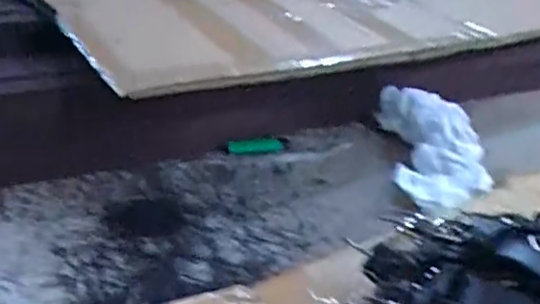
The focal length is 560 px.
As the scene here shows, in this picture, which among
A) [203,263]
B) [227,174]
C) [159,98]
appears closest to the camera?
[203,263]

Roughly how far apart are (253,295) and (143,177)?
224 millimetres

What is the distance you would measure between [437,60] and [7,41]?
0.55m

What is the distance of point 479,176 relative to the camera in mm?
647

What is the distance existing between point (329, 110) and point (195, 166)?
187 millimetres

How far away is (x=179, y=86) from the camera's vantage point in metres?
0.58

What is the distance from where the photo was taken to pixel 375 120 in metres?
0.76

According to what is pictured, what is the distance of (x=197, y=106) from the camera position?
612 millimetres

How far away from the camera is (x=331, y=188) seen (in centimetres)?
65.2

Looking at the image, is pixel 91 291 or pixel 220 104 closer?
pixel 91 291

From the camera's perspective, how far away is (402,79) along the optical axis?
76.1 cm

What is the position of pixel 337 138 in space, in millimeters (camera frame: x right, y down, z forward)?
(89, -18, 738)

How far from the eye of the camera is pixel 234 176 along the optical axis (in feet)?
2.15

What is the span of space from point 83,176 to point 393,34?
436mm

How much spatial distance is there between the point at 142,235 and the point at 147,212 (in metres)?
0.04

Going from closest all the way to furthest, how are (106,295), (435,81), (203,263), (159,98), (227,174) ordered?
(106,295), (203,263), (159,98), (227,174), (435,81)

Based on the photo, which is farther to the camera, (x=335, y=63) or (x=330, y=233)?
(x=335, y=63)

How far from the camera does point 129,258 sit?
0.53 metres

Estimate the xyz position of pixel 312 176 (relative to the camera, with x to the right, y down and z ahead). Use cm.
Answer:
(5.0, 2.9, 66.4)

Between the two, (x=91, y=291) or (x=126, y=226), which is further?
(x=126, y=226)

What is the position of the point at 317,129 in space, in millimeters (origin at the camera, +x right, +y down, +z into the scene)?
(62, -30, 738)

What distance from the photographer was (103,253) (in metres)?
0.53

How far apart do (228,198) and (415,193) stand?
206 mm
